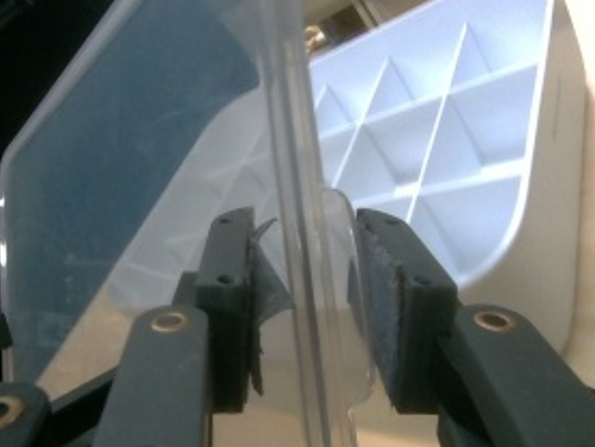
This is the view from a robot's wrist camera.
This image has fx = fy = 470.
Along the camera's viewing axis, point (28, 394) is 0.058 m out.
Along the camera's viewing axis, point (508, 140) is 0.288 m out.
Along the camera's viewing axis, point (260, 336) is 0.086 m out.
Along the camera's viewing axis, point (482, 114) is 0.280 m out.
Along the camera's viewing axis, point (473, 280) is 0.161 m out.
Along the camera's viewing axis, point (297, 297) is 0.085 m out.
